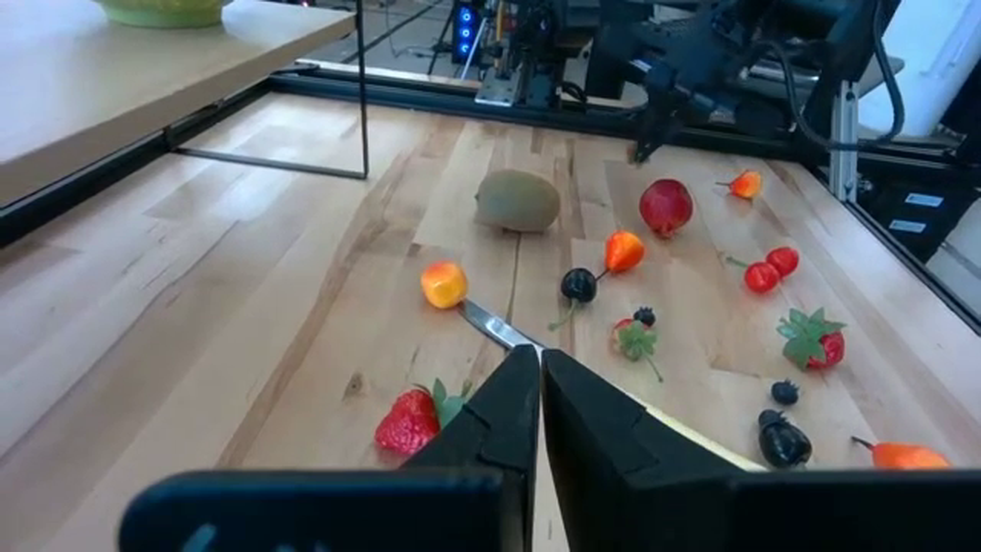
> width of the kiwi at (515, 198), in cm? Answer in a sentence.
The physical width of the kiwi at (515, 198) comes out to 4.8cm.
> What's the physical length of the kiwi at (515, 198), in cm? Answer in a sentence.
Along its longest axis, the kiwi at (515, 198) measures 7.1cm.
> Quick one: depth of the knife at (495, 328), in cm? Answer in a sentence.
The camera is separated from the knife at (495, 328) by 32.6cm.
> which is deeper the kiwi at (515, 198) or the strawberry at (816, 338)
Answer in a sentence.
As for the kiwi at (515, 198) and the strawberry at (816, 338), the farther away is the kiwi.
